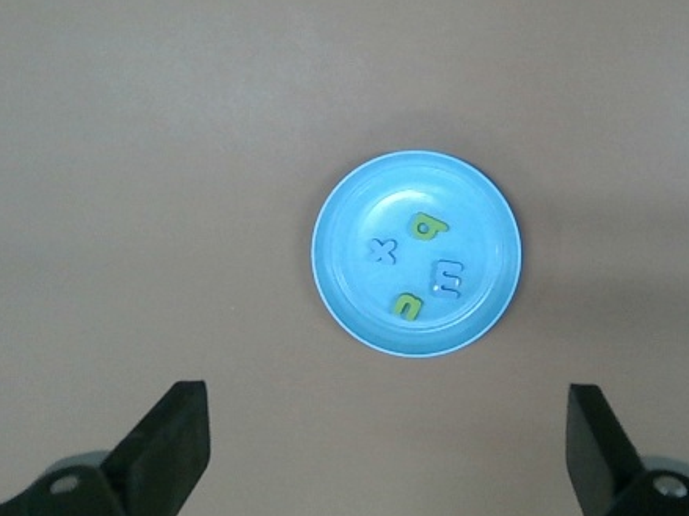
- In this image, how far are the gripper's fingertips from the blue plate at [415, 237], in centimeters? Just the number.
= 43.3
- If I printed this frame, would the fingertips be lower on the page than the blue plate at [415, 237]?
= yes
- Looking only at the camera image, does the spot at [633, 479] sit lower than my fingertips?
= yes
